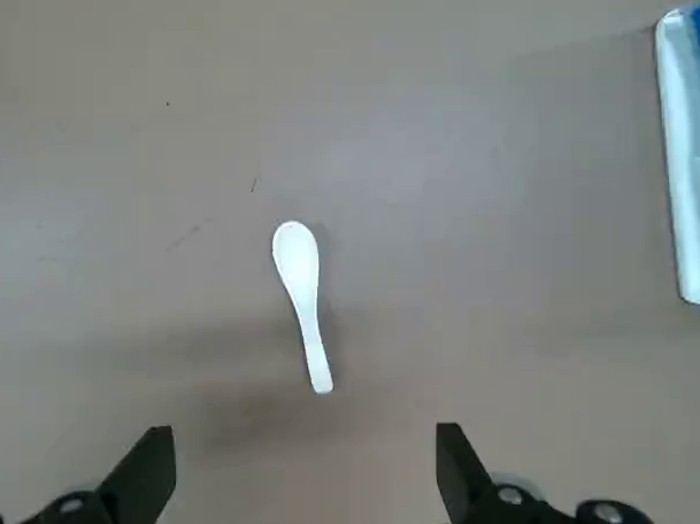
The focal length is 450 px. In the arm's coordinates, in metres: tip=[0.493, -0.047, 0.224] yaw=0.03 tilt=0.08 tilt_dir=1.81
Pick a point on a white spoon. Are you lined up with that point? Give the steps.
White spoon: pixel (294, 246)
Spot straight below the gripper: (329, 328)
Error right in the picture ≈ -0.026 m
Error up in the picture ≈ 0.068 m
Picture right, in the arm's axes = (cos(yaw), sin(yaw)) = (cos(0.03), sin(0.03)) = (1.000, 0.030)
Picture up, in the arm's axes = (-sin(yaw), cos(yaw)) = (-0.030, 1.000)
Move = error right × picture right + error up × picture up = -0.026 × (1.000, 0.030) + 0.068 × (-0.030, 1.000) = (-0.028, 0.067) m
Goal = tip + move = (0.493, -0.047) + (-0.028, 0.067) = (0.465, 0.020) m
Length of the move = √((-0.028)² + 0.067²) = 0.073 m
Lined up (within 0.02 m)? 0.073 ≥ 0.02, so no
